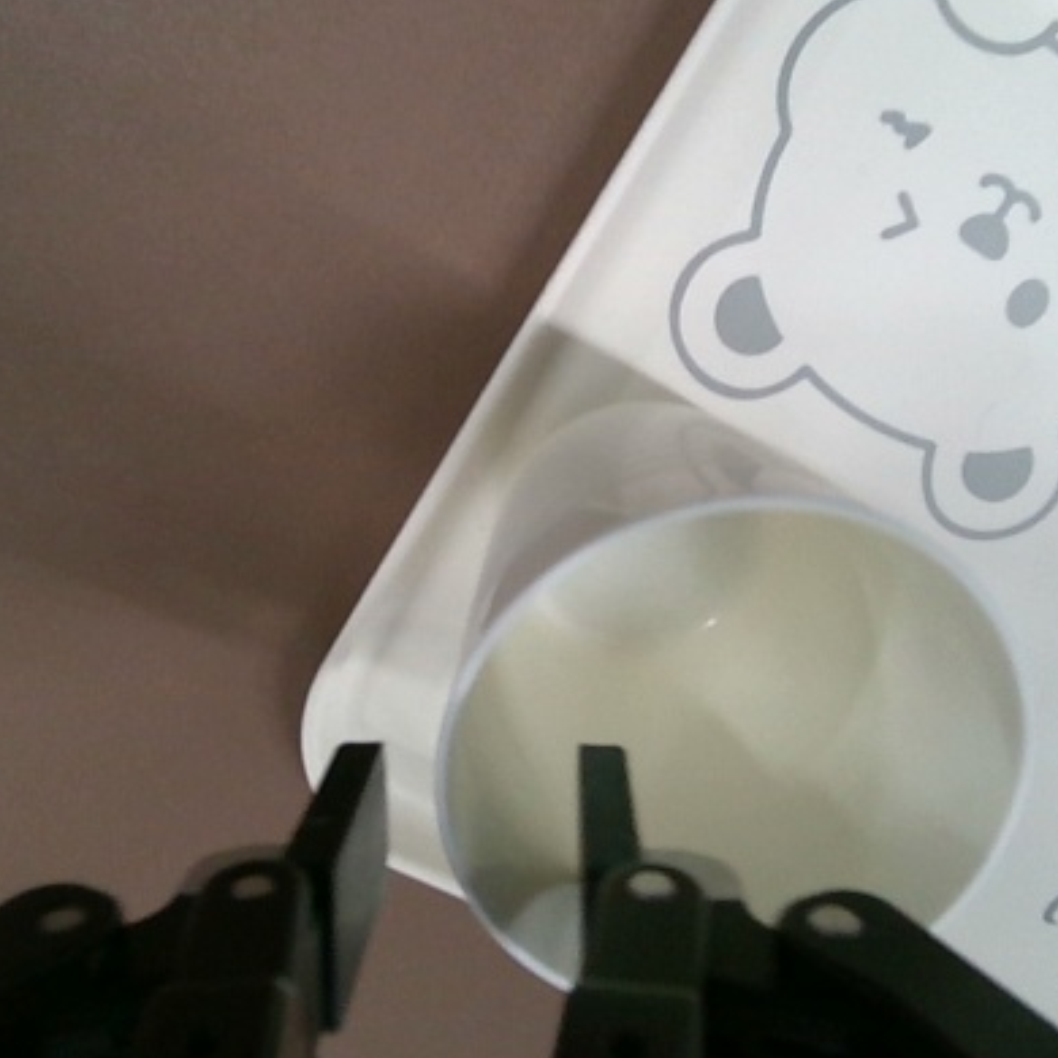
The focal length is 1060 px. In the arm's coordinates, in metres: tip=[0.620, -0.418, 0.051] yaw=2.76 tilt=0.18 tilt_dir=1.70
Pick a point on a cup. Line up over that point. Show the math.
Cup: pixel (796, 671)
Spot straight below the gripper: (468, 678)
Gap right in the image ≈ 0.059 m
Gap up in the image ≈ 0.014 m
Image right, in the arm's axes = (cos(yaw), sin(yaw)) = (cos(2.76), sin(2.76)) = (-0.928, 0.372)
Image up, in the arm's axes = (-sin(yaw), cos(yaw)) = (-0.372, -0.928)
Move = gap right × image right + gap up × image up = 0.059 × (-0.928, 0.372) + 0.014 × (-0.372, -0.928) = (-0.060, 0.009) m
Goal = tip + move = (0.620, -0.418) + (-0.060, 0.009) = (0.560, -0.409) m
Distance to move = √((-0.060)² + 0.009²) = 0.061 m
Lined up to begin with (within 0.02 m)? 0.061 ≥ 0.02, so no
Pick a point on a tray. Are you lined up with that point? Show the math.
Tray: pixel (977, 215)
Spot straight below the gripper: (468, 678)
Gap right in the image ≈ 0.101 m
Gap up in the image ≈ 0.092 m
Image right, in the arm's axes = (cos(yaw), sin(yaw)) = (cos(2.76), sin(2.76)) = (-0.928, 0.372)
Image up, in the arm's axes = (-sin(yaw), cos(yaw)) = (-0.372, -0.928)
Move = gap right × image right + gap up × image up = 0.101 × (-0.928, 0.372) + 0.092 × (-0.372, -0.928) = (-0.128, -0.048) m
Goal = tip + move = (0.620, -0.418) + (-0.128, -0.048) = (0.492, -0.466) m
Distance to move = √((-0.128)² + (-0.048)²) = 0.137 m
Lined up (within 0.02 m)? 0.137 ≥ 0.02, so no
